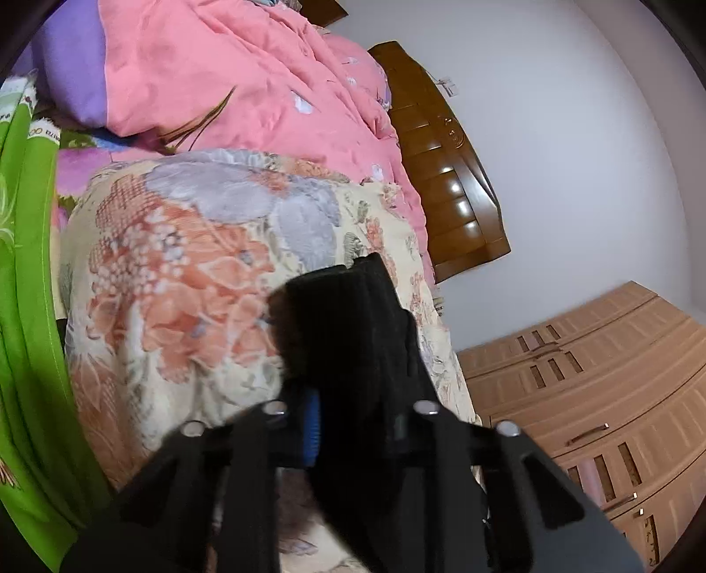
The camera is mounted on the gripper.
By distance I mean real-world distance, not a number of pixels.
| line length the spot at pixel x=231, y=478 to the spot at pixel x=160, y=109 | 0.26 meters |
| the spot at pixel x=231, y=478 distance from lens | 0.05 meters |
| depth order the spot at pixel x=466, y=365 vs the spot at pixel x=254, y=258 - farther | The spot at pixel x=466, y=365 |
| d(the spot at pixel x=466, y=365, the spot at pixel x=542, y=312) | 0.74 meters |
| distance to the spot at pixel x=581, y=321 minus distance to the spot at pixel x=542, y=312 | -0.31 meters |
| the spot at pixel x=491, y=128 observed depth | 1.49 meters |
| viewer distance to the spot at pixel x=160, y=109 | 0.15 meters |
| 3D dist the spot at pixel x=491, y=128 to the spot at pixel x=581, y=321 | 1.50 meters |
